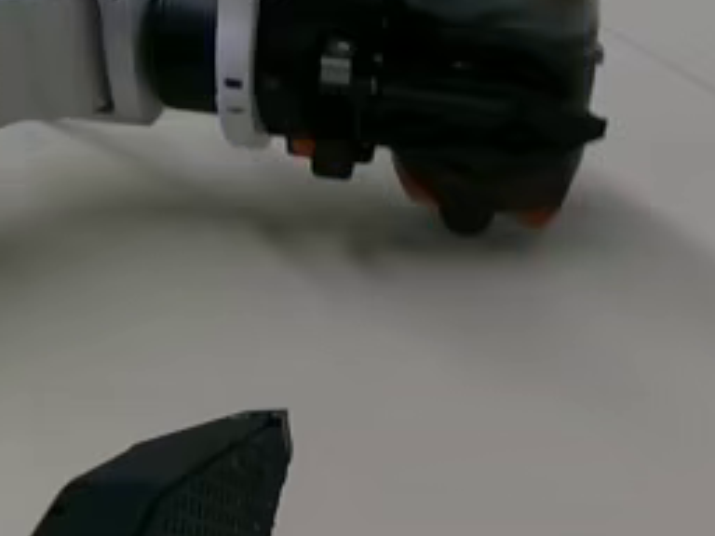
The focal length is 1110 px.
Q: how far apart the point at (462, 90) and the point at (554, 300)
(A) 2.8 in
(B) 5.8 in
A: (A)
Q: What is the distance between the camera and the point at (213, 512)?
(A) 2.2 in
(B) 3.4 in
A: (B)
Q: For this image, determine the depth of the point at (554, 300).
(A) 61.6 in
(B) 6.3 in
(C) 28.9 in
(D) 13.5 in
A: (D)
Q: So how far away from us is the point at (297, 76) in this picture?
(A) 27.4 in
(B) 56.8 in
(C) 13.2 in
A: (C)
Q: Tell me the distance from the viewpoint to the point at (710, 227).
(A) 7.6 in
(B) 14.7 in
A: (B)
Q: Give the depth of the point at (82, 6) relative to the camera.
(A) 8.3 in
(B) 13.7 in
A: (B)
Q: What distance is the point at (462, 90) from the camera at?
(A) 6.9 in
(B) 1.9 in
(C) 3.6 in
(D) 13.2 in
A: (D)
